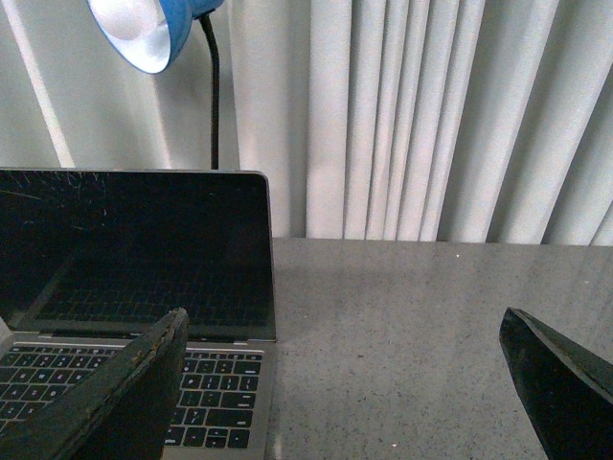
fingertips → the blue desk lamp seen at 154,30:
36.9cm
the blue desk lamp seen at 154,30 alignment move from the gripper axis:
left: 15.3cm, up: 5.8cm
